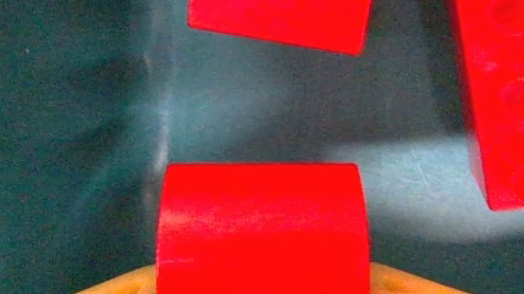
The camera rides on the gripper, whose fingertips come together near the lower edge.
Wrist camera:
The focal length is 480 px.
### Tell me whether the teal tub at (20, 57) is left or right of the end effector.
left

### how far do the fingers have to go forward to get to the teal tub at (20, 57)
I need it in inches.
about 0.4 in

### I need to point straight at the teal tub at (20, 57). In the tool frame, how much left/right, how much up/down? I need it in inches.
left: 1.7 in, then up: 1.7 in

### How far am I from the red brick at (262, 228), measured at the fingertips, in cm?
about 2.6 cm

